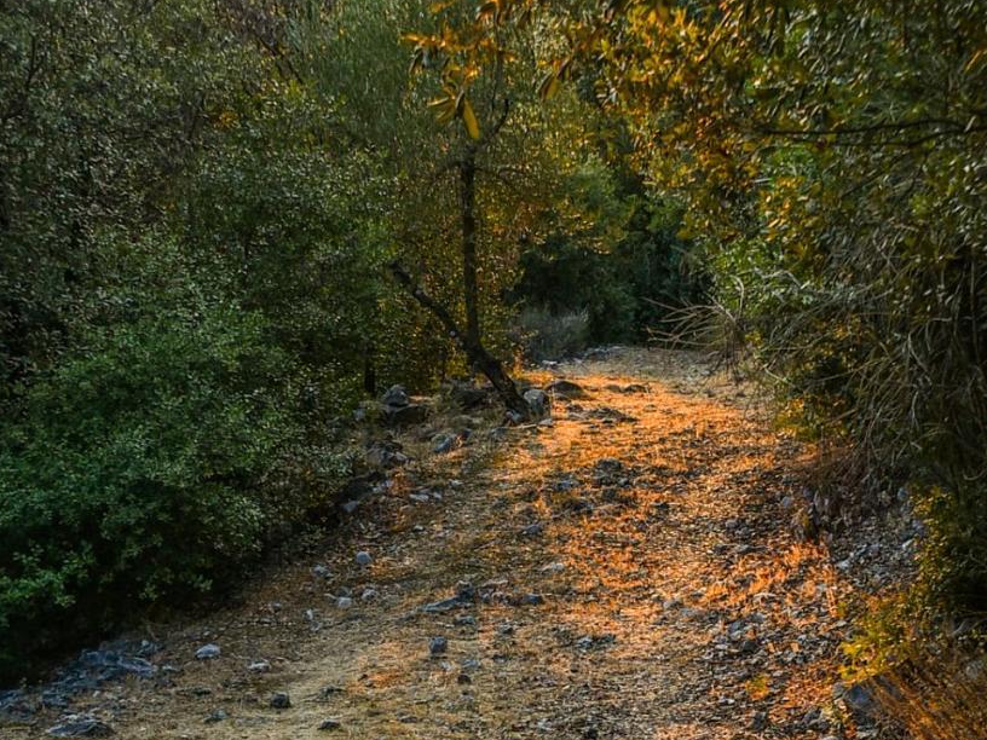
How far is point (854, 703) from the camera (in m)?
6.242
